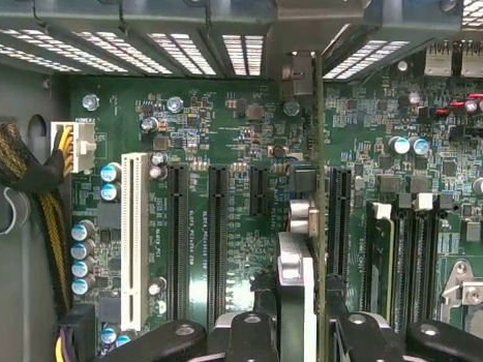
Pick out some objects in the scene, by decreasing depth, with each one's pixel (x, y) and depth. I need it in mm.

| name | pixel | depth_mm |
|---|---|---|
| black PCIe slot | [178, 263] | 208 |
| blue silver capacitor | [419, 146] | 206 |
| blue silver capacitor | [123, 338] | 204 |
| black PCIe slot | [218, 175] | 204 |
| black PCIe slot | [259, 177] | 204 |
| blue silver capacitor | [109, 334] | 204 |
| black PCIe slot | [340, 179] | 204 |
| blue silver capacitor | [80, 287] | 202 |
| blue silver capacitor | [80, 268] | 201 |
| blue silver capacitor | [84, 230] | 200 |
| blue silver capacitor | [79, 250] | 200 |
| blue silver capacitor | [109, 191] | 199 |
| blue silver capacitor | [111, 173] | 198 |
| white PCI slot | [134, 240] | 197 |
| white power connector | [83, 133] | 188 |

